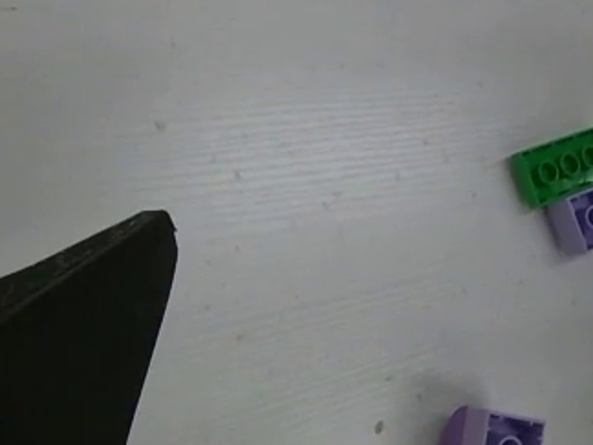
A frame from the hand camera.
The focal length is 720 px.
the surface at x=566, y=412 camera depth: 37cm
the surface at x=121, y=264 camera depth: 13cm
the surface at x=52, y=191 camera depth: 32cm
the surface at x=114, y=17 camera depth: 34cm
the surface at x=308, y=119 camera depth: 36cm
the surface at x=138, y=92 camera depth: 34cm
